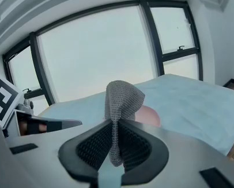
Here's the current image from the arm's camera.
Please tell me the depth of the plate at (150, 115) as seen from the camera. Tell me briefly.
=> The depth of the plate at (150, 115) is 36.5 centimetres.
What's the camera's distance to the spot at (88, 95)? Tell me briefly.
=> The scene depth at the spot at (88, 95) is 124.2 centimetres.
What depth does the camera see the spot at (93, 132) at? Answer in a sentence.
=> Relative to the camera, the spot at (93, 132) sits at a depth of 7.9 centimetres.
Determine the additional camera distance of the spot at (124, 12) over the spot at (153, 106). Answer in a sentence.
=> The range offset of the spot at (124, 12) beyond the spot at (153, 106) is 41.4 centimetres.
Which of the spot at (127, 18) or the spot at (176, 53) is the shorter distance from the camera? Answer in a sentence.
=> Out of the spot at (127, 18) and the spot at (176, 53), closest to the camera is the spot at (127, 18).
